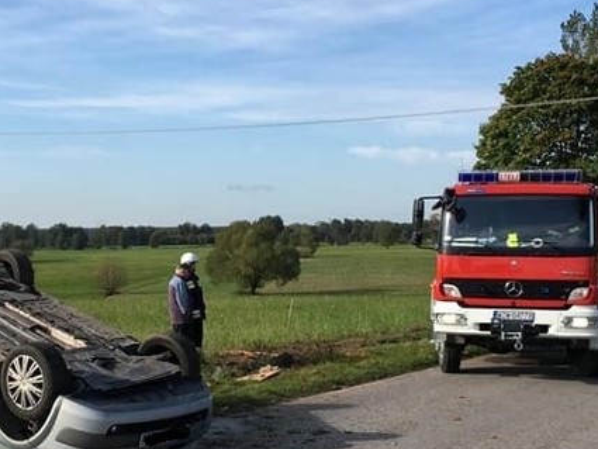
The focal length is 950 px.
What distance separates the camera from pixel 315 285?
71158mm

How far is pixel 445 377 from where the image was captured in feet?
41.8

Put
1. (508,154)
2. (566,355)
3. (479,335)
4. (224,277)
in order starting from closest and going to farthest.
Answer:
1. (479,335)
2. (566,355)
3. (508,154)
4. (224,277)

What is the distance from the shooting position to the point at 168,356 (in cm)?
811

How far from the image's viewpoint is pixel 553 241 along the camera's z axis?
12.5 m

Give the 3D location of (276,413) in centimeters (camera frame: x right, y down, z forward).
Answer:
(-24, 196, 976)

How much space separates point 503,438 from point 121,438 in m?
3.67

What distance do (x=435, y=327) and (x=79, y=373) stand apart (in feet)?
22.0

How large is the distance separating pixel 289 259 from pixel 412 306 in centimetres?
3953

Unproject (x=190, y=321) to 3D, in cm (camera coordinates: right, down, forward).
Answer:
(-137, 123, 1189)

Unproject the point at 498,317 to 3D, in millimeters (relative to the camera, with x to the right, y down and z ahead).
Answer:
(2571, 1205, 12289)

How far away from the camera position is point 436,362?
1434 centimetres

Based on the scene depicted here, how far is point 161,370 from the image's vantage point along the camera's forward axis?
24.6ft

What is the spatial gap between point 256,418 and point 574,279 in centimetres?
495

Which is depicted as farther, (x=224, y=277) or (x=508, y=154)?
(x=224, y=277)

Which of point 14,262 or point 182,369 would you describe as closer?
point 182,369

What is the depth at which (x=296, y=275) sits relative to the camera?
2791 inches

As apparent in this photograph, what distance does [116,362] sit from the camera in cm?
762

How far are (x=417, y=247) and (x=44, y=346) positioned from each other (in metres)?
8.00

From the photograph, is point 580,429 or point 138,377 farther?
point 580,429

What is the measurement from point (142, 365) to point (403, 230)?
703 cm

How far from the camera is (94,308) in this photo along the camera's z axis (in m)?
40.7

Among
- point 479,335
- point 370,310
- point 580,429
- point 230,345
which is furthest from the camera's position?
point 370,310
